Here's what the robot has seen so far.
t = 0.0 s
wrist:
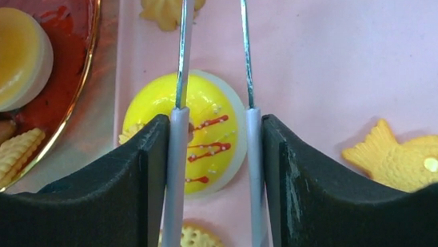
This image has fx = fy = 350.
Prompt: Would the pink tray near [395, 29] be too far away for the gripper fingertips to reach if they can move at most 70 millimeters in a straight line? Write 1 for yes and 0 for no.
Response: 1

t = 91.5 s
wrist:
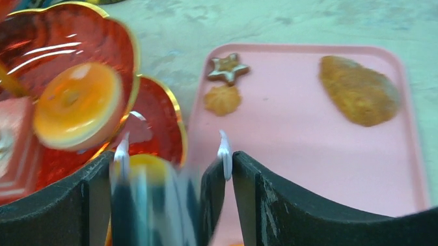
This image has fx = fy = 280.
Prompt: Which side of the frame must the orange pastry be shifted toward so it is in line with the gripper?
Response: Left.

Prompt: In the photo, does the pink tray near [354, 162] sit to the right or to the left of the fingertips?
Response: Right.

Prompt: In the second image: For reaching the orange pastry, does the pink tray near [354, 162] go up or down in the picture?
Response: Up.

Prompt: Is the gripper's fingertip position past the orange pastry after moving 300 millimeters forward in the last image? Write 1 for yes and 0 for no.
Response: 1

